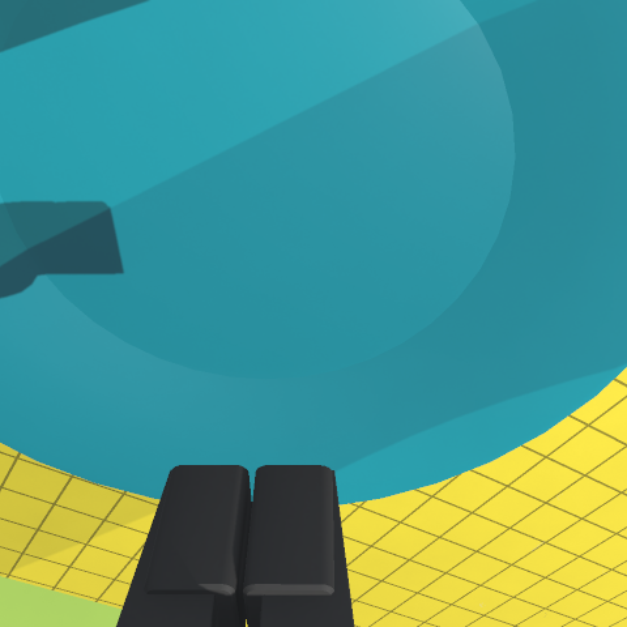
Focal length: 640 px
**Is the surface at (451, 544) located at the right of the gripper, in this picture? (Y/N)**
Y

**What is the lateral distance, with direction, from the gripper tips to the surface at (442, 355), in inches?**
From here, 1.9 inches to the right.

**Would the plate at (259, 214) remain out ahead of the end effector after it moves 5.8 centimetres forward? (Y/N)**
Y

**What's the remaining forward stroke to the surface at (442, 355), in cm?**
Estimated 9.2 centimetres.

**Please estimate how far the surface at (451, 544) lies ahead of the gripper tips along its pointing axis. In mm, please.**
Approx. 104 millimetres.

